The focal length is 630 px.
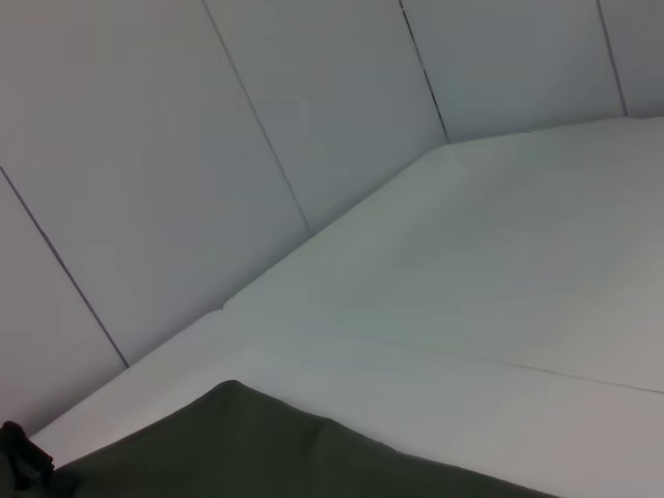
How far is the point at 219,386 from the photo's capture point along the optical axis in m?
0.713

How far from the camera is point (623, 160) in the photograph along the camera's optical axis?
2.765 feet

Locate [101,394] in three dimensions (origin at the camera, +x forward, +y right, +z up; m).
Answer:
(0.873, -0.326, -0.198)

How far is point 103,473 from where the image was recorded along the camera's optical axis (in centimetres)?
63.6

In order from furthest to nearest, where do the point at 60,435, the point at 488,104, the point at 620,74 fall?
the point at 488,104
the point at 620,74
the point at 60,435

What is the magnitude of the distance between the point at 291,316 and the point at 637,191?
45.2 cm

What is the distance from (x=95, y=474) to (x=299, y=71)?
2.351 ft

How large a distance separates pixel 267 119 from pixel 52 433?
1.864ft

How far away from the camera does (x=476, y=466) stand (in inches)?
18.03

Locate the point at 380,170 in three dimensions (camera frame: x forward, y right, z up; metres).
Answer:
(1.202, 0.081, 0.154)

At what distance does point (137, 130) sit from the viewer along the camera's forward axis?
92.4cm

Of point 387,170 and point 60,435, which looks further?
point 387,170

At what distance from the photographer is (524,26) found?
1018 mm

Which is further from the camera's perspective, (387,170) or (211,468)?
(387,170)

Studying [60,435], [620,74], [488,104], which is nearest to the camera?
[60,435]

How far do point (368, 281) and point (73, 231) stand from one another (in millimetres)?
416

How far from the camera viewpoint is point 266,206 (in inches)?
41.66

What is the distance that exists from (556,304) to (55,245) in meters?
0.653

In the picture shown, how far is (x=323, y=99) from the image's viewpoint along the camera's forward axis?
1.113 m

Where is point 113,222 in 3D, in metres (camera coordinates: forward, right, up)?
(0.911, -0.323, 0.041)

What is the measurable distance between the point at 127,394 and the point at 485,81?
79.3 cm

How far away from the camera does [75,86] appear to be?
34.26 inches

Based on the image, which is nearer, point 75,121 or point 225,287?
point 75,121
